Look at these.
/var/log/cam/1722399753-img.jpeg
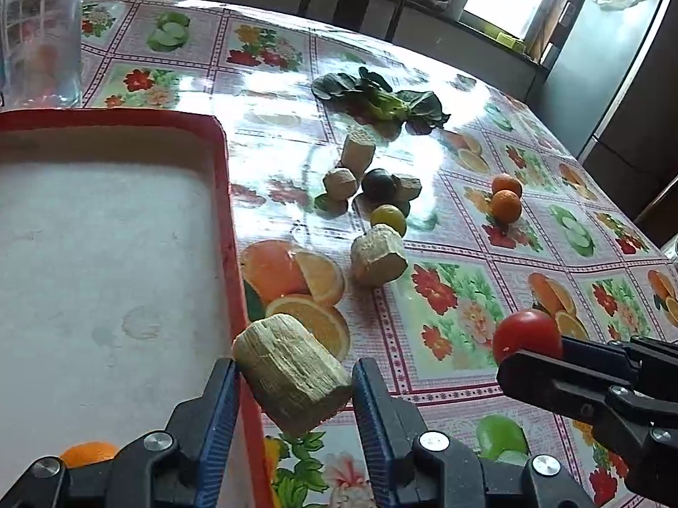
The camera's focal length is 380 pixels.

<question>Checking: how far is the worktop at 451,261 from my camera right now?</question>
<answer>about 28.3cm</answer>
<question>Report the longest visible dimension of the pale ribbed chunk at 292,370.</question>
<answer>about 3.7cm</answer>
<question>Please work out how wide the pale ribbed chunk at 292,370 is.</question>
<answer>about 2.7cm</answer>
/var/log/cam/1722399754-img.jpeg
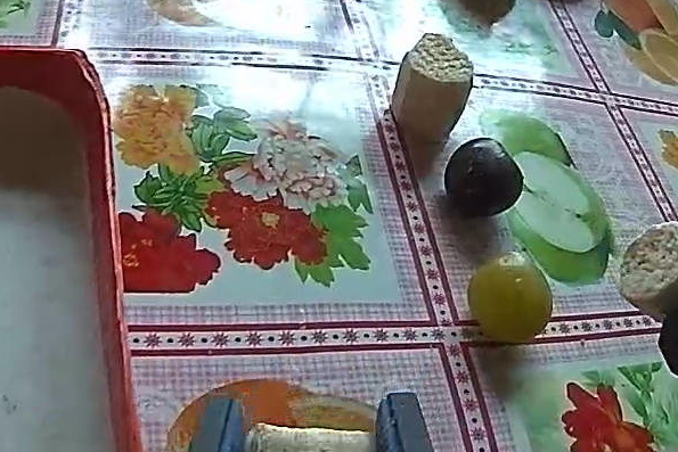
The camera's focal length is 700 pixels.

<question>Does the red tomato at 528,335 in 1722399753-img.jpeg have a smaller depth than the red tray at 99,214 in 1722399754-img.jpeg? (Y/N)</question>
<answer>Y</answer>
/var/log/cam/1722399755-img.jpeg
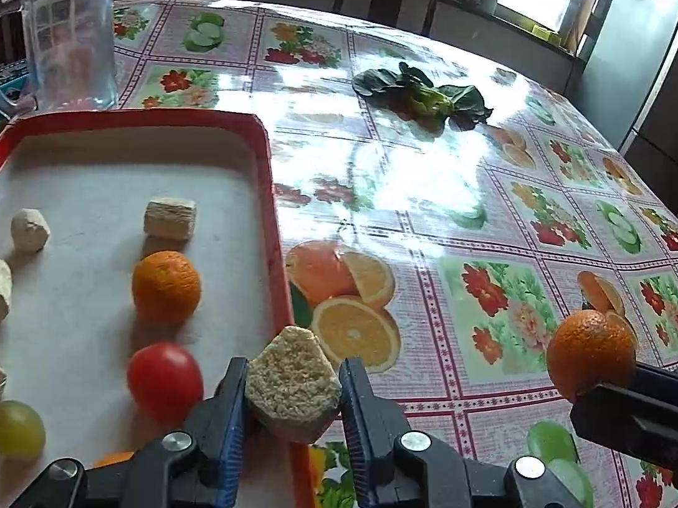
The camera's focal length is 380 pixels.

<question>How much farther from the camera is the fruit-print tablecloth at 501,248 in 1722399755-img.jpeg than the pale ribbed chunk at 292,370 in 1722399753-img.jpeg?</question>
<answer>16.0cm</answer>
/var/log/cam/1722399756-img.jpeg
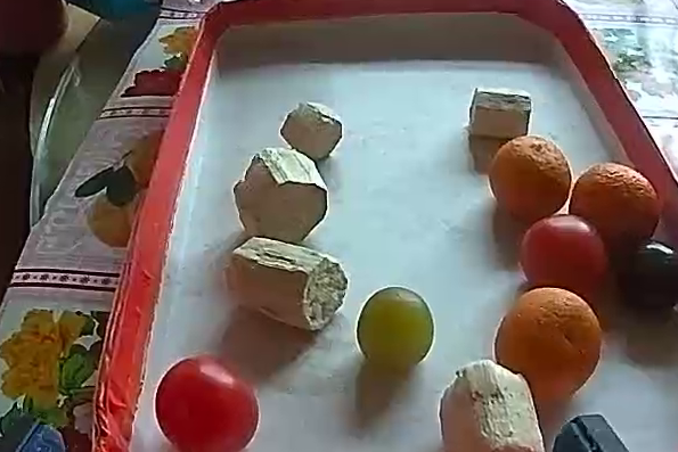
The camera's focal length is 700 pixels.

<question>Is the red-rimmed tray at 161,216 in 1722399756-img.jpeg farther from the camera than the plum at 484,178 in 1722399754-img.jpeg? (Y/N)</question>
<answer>Y</answer>
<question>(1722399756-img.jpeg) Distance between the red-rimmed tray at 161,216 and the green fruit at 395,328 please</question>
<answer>about 10.5cm</answer>
